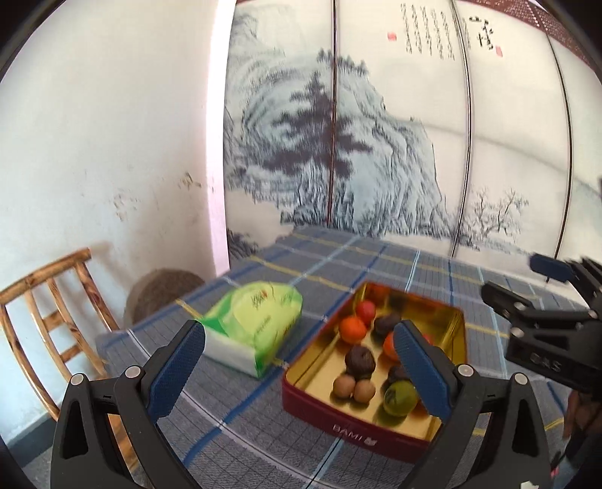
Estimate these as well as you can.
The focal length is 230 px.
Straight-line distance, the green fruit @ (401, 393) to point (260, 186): 888 millimetres.
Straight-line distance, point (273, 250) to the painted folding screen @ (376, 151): 493 millimetres.
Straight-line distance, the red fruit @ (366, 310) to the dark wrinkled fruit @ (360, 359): 106 millimetres.
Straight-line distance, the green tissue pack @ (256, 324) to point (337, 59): 887 millimetres.
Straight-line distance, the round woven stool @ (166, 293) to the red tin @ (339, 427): 819 millimetres.
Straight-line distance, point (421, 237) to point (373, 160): 327 millimetres.
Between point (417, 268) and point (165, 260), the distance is 941 millimetres.
